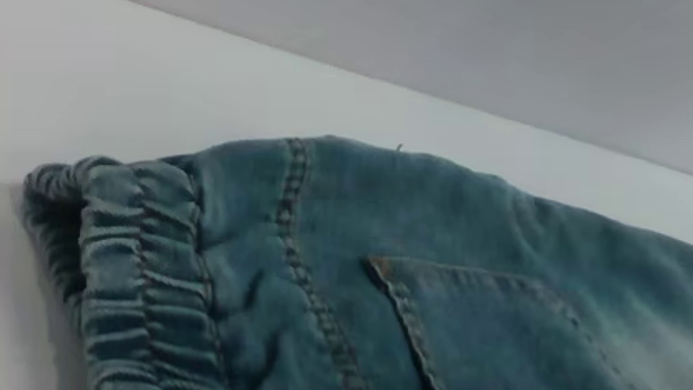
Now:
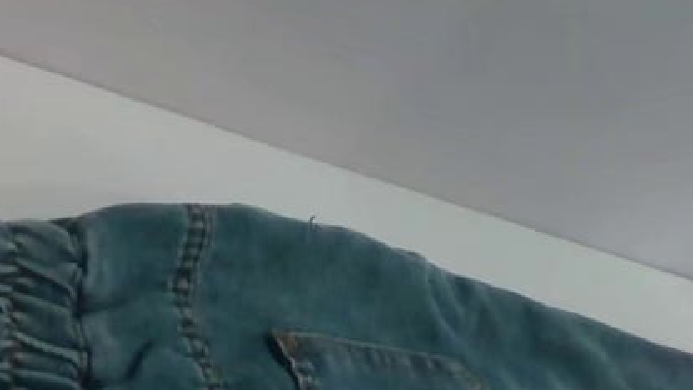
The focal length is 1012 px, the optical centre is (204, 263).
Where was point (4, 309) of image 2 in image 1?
[134, 249]
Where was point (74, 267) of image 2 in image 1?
[193, 206]
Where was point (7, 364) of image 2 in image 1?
[141, 301]
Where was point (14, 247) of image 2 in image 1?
[139, 190]
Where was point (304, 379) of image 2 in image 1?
[401, 301]
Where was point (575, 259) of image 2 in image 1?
[647, 175]
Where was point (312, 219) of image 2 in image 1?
[399, 147]
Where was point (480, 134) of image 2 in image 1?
[557, 55]
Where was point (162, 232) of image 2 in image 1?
[265, 168]
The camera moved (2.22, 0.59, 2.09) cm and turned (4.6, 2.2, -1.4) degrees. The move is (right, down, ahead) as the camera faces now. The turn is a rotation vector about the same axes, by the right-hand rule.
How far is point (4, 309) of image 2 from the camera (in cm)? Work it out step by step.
Same point in image 1: (134, 249)
Lens distortion: small
Corrected for the turn = (134, 249) rotated by (-4.6, -2.2, 1.4) degrees = (94, 328)
Shift in x = 94 − 4 = 90 px
Pixels from centre = 94 − 204 = -110 px
Depth = (focal length × move right − pixels from centre × move ahead) / shift = (1012 × 2.22 − (-110) × 2.09) / 90 = (2246.64 − (-229.9)) / 90 = 2476.54 / 90 = 27.5 cm
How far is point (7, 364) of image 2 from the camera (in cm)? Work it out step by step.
Same point in image 1: (141, 301)
Lens distortion: small
Corrected for the turn = (141, 301) rotated by (-4.6, -2.2, 1.4) degrees = (99, 381)
Shift in x = 99 − 7 = 92 px
Pixels from centre = 99 − 204 = -105 px
Depth = (focal length × move right − pixels from centre × move ahead) / shift = (1012 × 2.22 − (-105) × 2.09) / 92 = (2246.64 − (-219.45)) / 92 = 2466.09 / 92 = 26.8 cm
